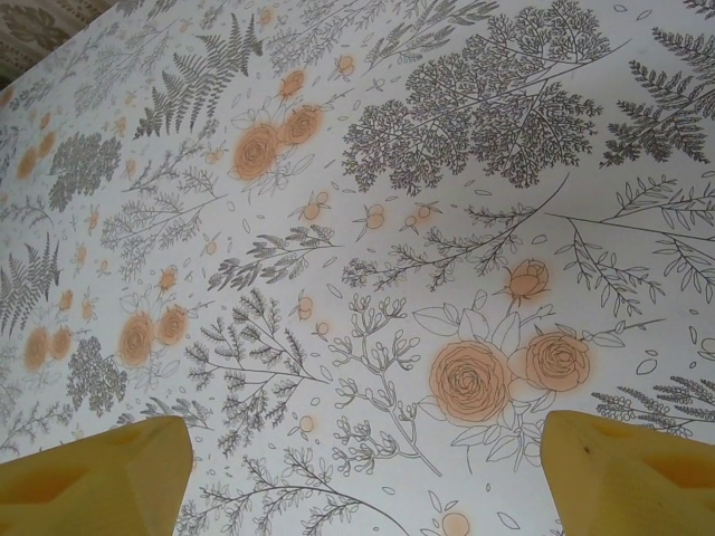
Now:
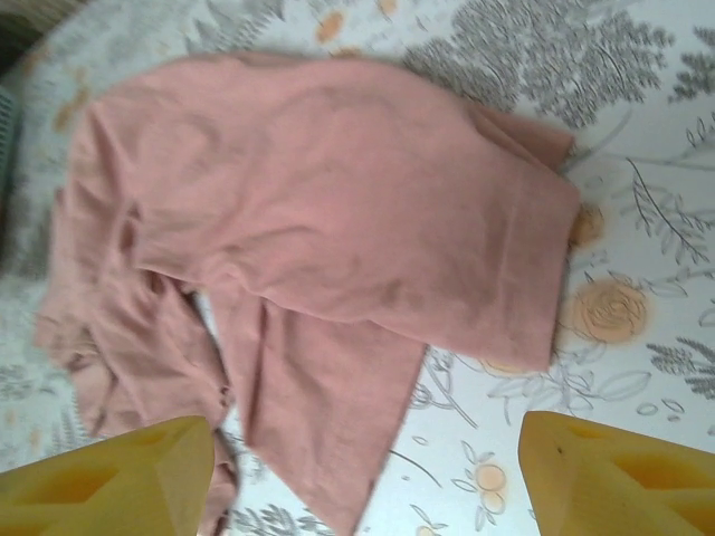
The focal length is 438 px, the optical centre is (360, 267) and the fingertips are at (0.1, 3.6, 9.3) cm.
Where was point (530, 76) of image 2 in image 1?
[479, 137]
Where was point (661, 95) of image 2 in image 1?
[593, 159]
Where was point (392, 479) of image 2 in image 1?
[363, 530]
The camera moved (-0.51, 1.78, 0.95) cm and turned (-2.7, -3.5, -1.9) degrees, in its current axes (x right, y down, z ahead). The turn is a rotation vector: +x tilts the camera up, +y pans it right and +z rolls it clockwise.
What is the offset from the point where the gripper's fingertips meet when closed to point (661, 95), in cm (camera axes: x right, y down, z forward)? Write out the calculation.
Match in image 1: (593, 159)
Lens distortion: small
Corrected for the turn = (593, 159) rotated by (2.7, 3.5, 1.9) degrees = (636, 141)
Parallax in y = 141 − 95 = 46 px
Pixels from centre = 141 − 267 = -126 px
Depth = (focal length × move down − pixels from centre × move ahead) ÷ parallax = (438 × 1.78 − (-126) × 0.95) ÷ 46 = (779.64 − (-119.7)) ÷ 46 = 899.34 ÷ 46 = 19.6 cm
Right of the camera ≈ 13.7 cm
Down from the camera ≈ -7.8 cm
From the fingertips = (right, down, depth) − fingertips = (13.7, -7.8, 19.6) − (0.1, 3.6, 9.3) = (13.6, -11.4, 10.3) cm
If I closed now, would that point be between the fingertips? no
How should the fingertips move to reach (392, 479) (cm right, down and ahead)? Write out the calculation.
Match in image 1: (363, 530)
Lens distortion: small, but the point shifts too little to triangulate reliably
Estimated depth ≈ 21.4 cm
Right of the camera ≈ 1.5 cm
Down from the camera ≈ 10.5 cm
From the fingertips = (right, down, depth) − fingertips = (1.5, 10.5, 21.4) − (0.1, 3.6, 9.3) = (1.4, 6.9, 12.1) cm
If I closed now, would that point be between the fingertips? no
